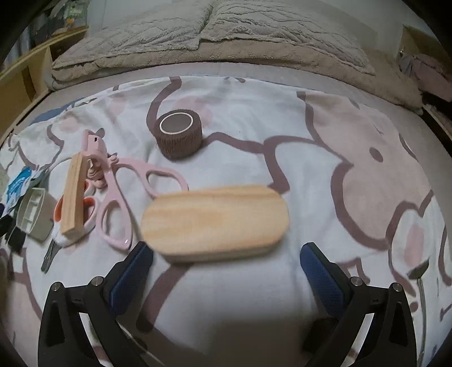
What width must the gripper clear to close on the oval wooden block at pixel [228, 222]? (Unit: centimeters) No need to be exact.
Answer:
4 cm
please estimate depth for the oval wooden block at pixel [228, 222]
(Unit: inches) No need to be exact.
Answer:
4 in
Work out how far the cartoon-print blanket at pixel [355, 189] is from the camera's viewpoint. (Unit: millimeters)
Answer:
125 mm
